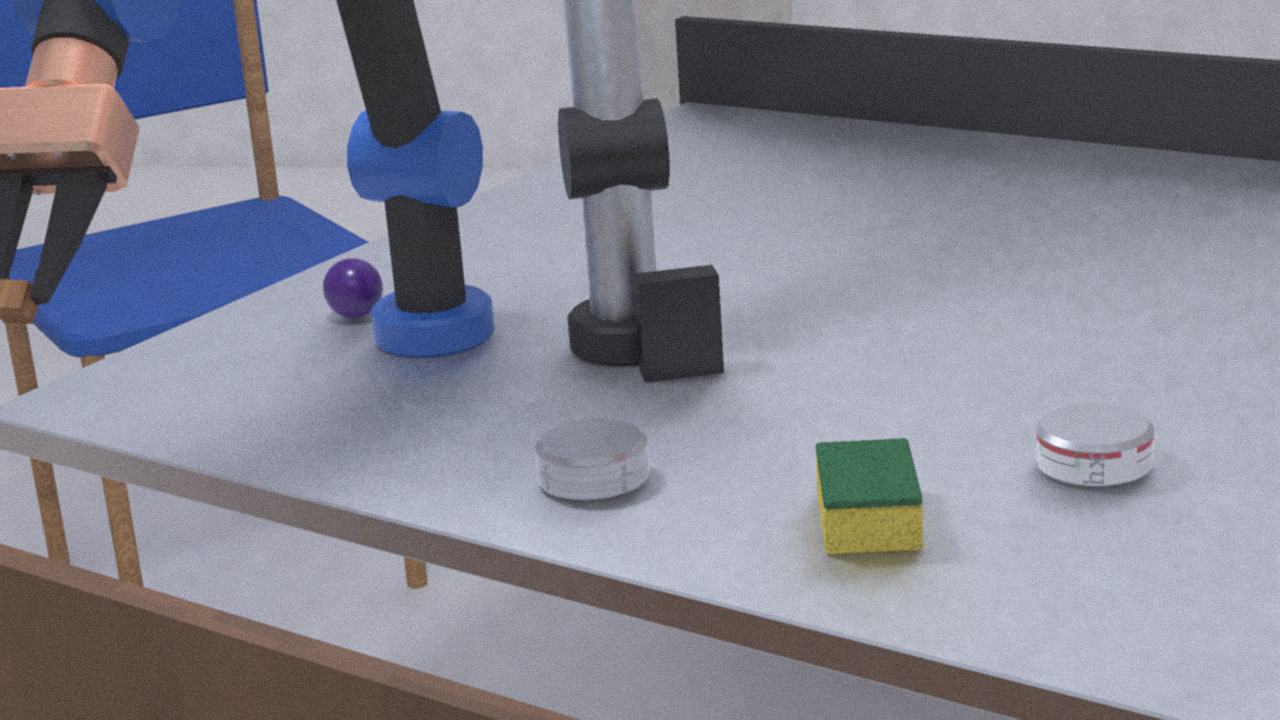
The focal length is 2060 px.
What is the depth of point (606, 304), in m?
1.786
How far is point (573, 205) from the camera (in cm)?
224.1
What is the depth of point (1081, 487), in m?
1.497
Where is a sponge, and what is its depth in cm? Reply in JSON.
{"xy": [869, 496], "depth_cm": 141.2}
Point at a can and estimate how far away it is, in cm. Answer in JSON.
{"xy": [592, 460], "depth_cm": 151.5}
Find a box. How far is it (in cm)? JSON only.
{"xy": [678, 323], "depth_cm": 173.0}
